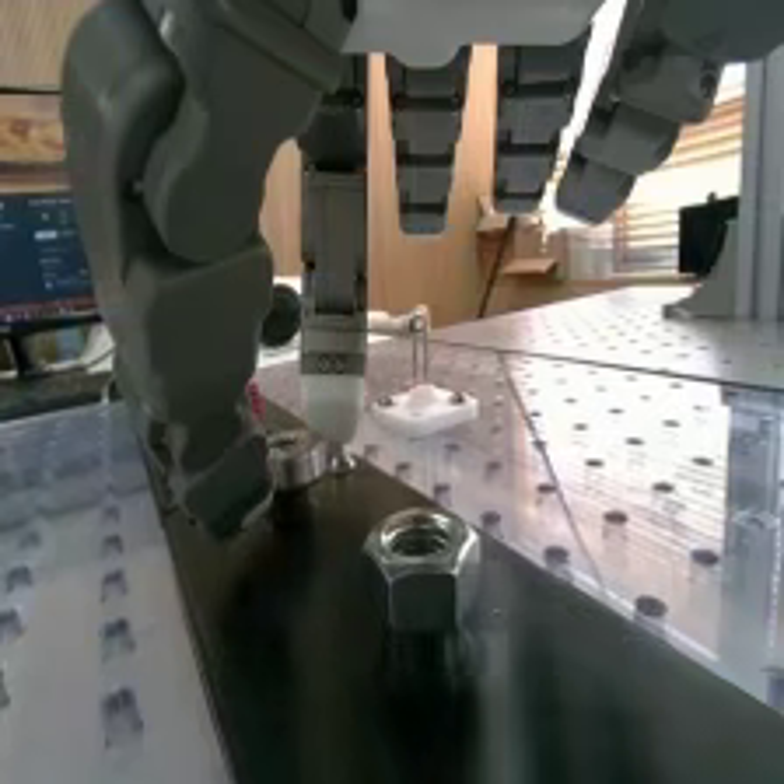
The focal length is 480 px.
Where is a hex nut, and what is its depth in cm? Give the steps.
Pixel: (428, 561)
Edge pixels: (376, 570), (477, 570)
Apparent span = 477 − 376 = 101 px
True span ≈ 1.7 cm
Depth = focal length × true span ÷ apparent span = 480 × 1.7 ÷ 101 = 8.1 cm
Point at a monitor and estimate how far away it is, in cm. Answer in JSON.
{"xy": [43, 271], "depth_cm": 85.0}
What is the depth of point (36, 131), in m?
0.847
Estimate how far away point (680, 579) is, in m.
0.110
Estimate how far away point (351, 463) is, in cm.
16.2
